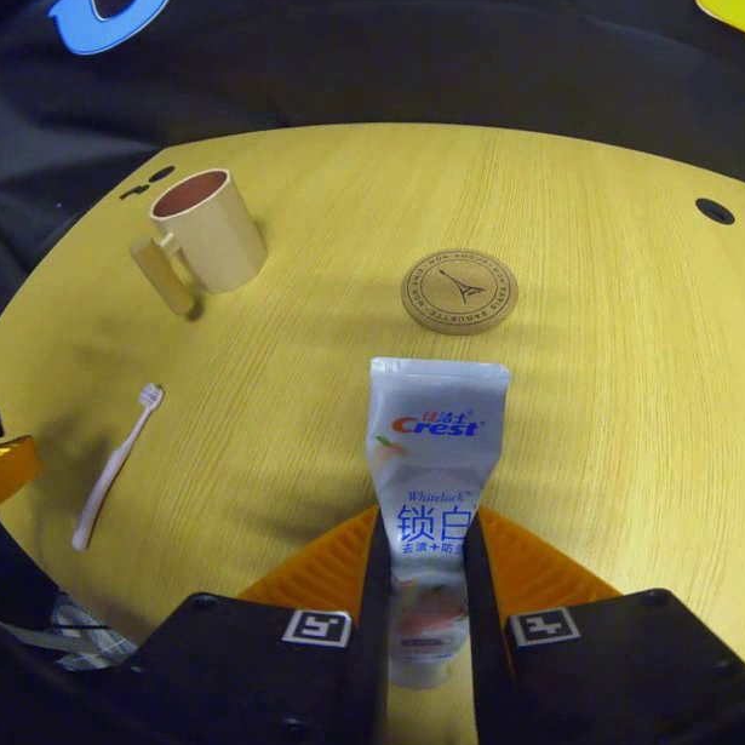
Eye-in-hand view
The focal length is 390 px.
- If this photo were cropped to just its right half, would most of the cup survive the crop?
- No.
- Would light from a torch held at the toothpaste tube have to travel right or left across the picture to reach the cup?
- Left.
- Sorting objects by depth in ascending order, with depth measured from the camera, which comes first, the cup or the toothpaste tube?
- The toothpaste tube.
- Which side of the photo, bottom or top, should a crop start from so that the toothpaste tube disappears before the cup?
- Bottom.
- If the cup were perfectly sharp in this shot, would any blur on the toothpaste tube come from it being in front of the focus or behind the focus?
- In front of the focus.
